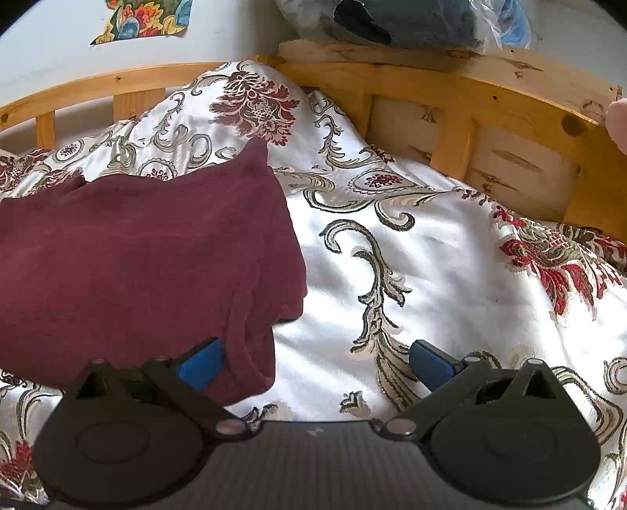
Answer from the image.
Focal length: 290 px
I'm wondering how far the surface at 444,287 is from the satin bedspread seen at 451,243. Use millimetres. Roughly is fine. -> 31
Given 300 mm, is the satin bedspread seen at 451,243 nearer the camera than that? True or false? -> True
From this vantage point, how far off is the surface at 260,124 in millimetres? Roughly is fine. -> 401
